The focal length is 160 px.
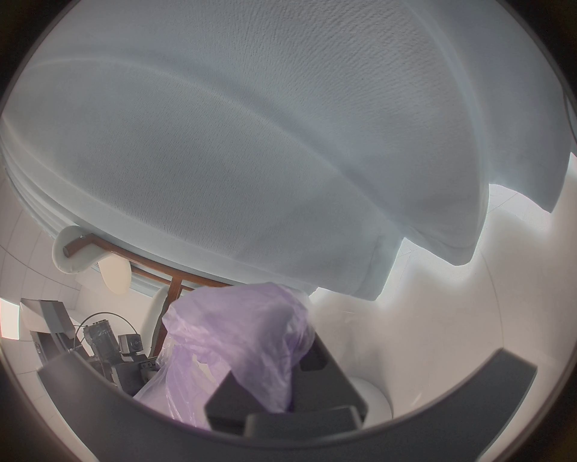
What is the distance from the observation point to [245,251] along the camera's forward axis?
0.490 ft

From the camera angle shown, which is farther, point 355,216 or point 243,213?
point 355,216

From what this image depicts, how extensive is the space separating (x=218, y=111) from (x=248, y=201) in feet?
0.278

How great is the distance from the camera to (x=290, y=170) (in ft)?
0.476

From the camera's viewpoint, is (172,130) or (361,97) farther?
(172,130)

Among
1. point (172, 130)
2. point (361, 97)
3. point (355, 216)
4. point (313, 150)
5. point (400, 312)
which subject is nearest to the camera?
point (361, 97)

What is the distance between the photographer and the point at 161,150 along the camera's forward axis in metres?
0.098

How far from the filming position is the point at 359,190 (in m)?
0.180

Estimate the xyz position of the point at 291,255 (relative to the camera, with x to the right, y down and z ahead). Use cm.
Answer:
(0.3, 2.6, 16.9)

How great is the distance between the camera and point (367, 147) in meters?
0.112

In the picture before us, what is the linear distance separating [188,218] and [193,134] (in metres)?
0.072

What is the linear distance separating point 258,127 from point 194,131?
5.5 cm

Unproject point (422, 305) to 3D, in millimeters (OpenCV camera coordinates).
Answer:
(248, 137, 212)

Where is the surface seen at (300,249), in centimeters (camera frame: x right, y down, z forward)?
(1.4, 2.0, 17.2)

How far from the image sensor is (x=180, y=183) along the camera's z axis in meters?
0.111

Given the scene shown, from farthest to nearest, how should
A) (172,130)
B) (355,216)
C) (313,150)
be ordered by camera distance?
(355,216) > (313,150) > (172,130)

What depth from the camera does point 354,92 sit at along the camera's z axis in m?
0.066

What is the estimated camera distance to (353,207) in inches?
7.32

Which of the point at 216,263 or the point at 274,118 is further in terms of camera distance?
the point at 216,263

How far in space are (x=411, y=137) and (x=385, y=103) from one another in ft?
0.093

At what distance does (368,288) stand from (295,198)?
0.688 ft

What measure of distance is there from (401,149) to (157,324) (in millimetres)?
538

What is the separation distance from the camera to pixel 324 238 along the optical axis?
0.181 m
